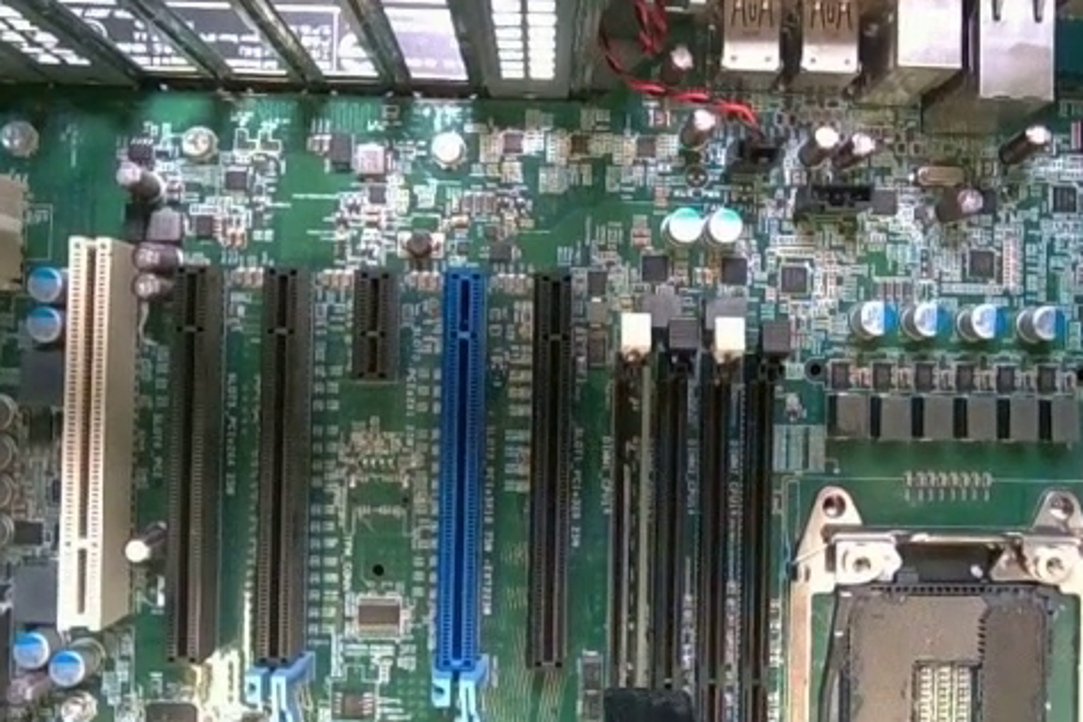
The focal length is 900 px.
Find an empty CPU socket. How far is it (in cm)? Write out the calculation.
Location: (956, 670)
Opposite edges: (843, 697), (1046, 704)
Size in the image = √((1046 - 843)² + (704 - 697)²) = 203 px
Real size ≈ 5.0 cm
Depth = focal length · real size / size in the image = 900 · 5.0 / 203 = 22.2 cm
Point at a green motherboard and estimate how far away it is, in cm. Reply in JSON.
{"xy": [373, 567], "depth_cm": 21.0}
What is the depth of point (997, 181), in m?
0.219
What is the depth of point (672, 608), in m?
0.211
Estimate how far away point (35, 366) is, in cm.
20.4
